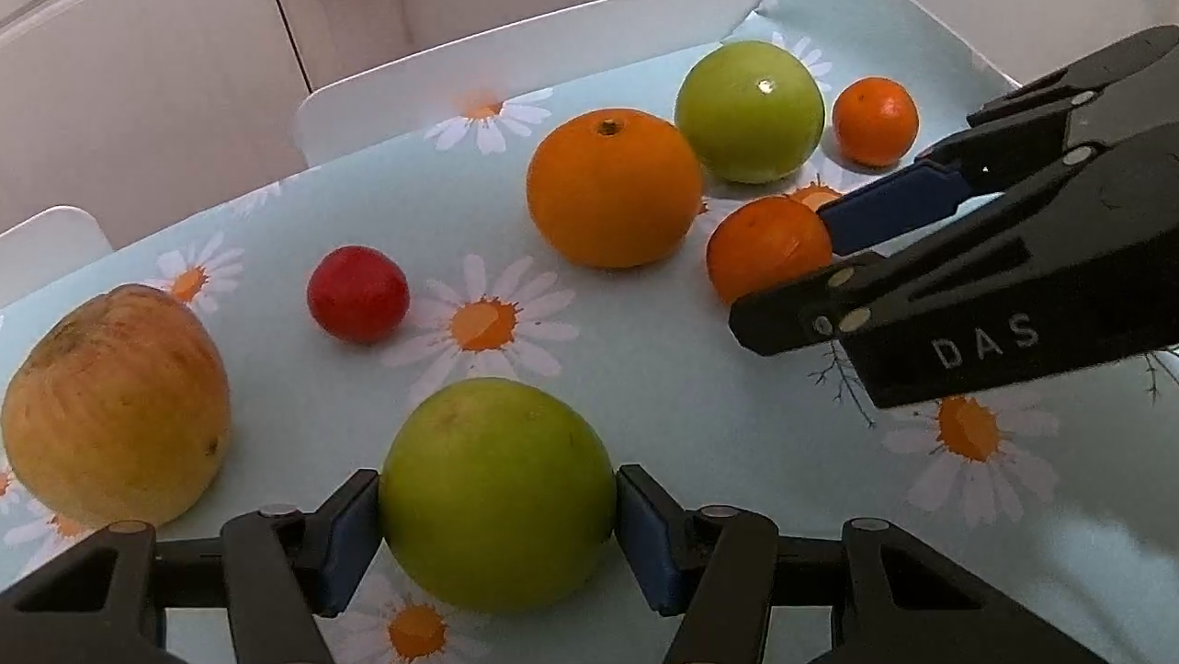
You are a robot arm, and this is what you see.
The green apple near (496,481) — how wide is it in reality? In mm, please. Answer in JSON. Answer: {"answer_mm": 47}
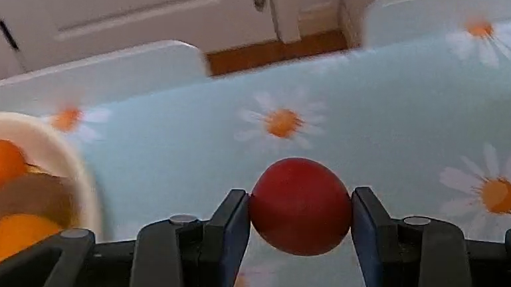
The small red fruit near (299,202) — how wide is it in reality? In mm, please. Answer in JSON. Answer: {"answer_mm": 31}
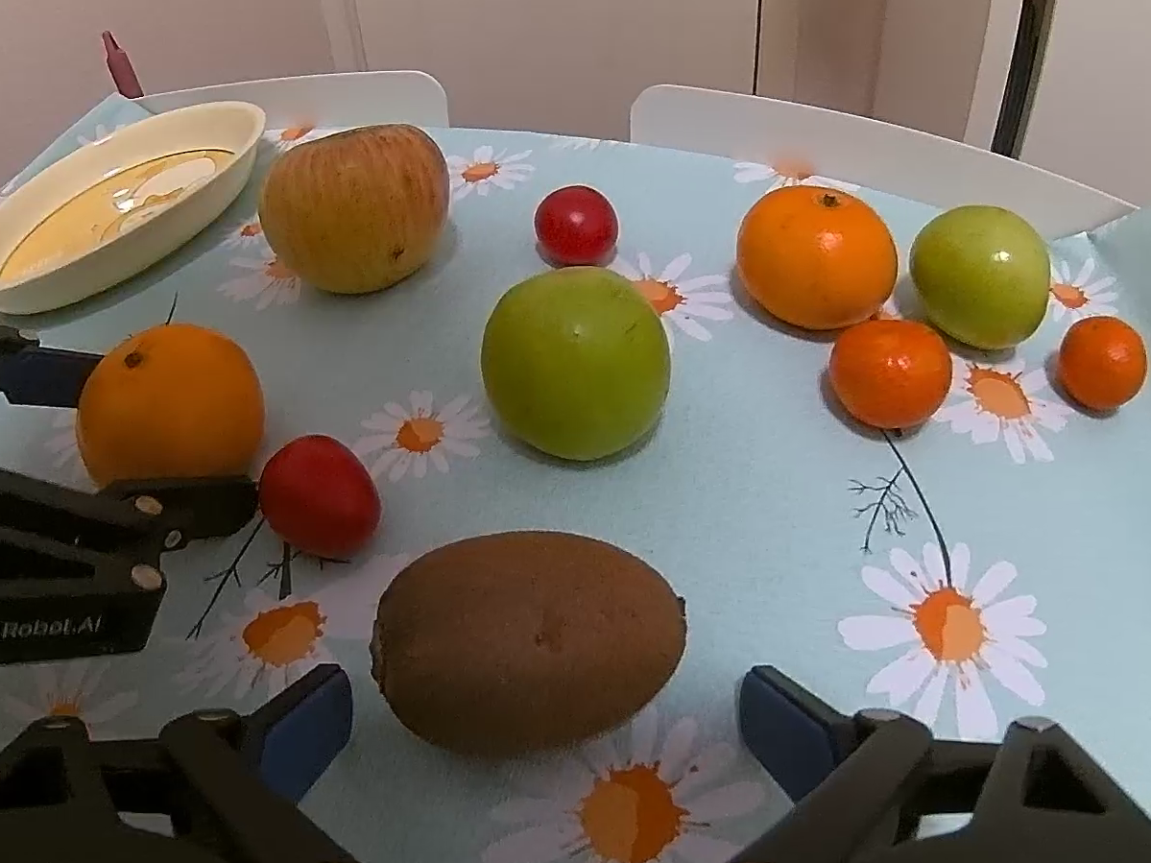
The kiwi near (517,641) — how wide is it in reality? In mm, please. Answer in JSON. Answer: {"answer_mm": 46}
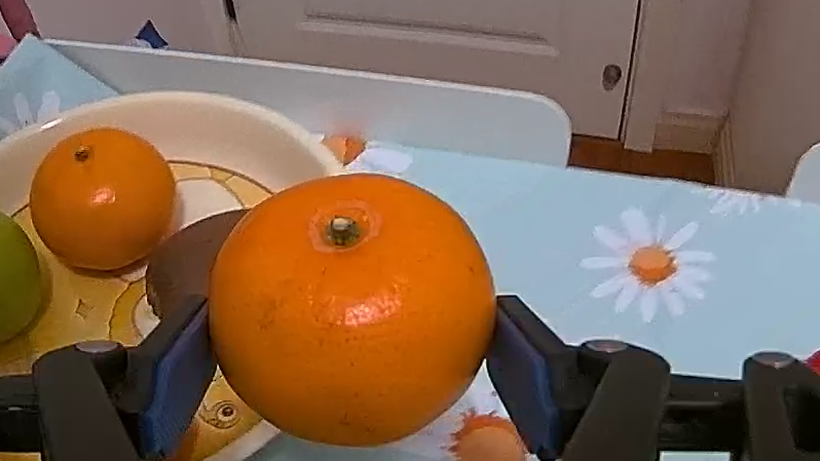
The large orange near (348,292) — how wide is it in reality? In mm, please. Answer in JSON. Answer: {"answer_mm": 48}
